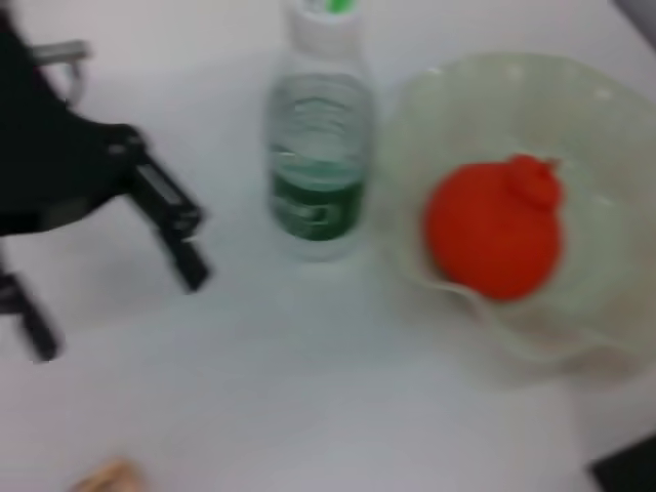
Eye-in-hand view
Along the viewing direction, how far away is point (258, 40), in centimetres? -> About 48.6 cm.
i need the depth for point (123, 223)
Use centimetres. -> About 39.4 cm.
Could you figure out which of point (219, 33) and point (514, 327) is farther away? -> Point (219, 33).
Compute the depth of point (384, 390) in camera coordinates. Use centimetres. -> About 35.6 cm.
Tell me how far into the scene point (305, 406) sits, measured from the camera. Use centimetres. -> About 34.7 cm.
